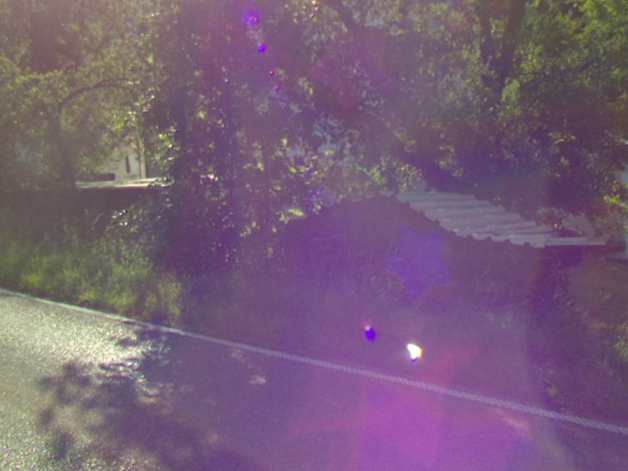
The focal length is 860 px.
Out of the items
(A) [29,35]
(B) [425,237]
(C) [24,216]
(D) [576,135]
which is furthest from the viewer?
(A) [29,35]

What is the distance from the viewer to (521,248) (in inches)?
323

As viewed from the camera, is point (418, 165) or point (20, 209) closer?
point (418, 165)

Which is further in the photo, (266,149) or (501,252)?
(266,149)

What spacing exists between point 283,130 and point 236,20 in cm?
126

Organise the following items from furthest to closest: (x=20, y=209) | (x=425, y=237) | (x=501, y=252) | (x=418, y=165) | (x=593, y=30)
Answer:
(x=20, y=209) → (x=593, y=30) → (x=418, y=165) → (x=425, y=237) → (x=501, y=252)

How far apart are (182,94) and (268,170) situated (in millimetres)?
1690

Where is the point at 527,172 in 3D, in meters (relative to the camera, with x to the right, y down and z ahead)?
(2.45, -0.72, 10.02)

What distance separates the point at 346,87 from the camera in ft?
28.6

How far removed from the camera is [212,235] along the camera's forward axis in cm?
935

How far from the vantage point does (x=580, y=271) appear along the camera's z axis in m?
8.74

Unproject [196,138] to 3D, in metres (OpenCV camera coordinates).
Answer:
(-1.24, -1.00, 9.05)

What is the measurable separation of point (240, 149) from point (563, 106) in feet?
14.6

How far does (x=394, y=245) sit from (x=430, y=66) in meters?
1.90

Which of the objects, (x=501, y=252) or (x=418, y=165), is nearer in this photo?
(x=501, y=252)

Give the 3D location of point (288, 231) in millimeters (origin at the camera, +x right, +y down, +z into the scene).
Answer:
(-288, -54, 9950)

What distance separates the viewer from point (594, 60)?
11343 mm

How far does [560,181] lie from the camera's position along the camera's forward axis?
982 centimetres

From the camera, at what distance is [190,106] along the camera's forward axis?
29.2 ft

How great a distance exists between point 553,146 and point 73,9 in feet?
49.0

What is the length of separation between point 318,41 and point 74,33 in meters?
14.0

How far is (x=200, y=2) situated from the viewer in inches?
343

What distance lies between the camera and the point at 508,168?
425 inches
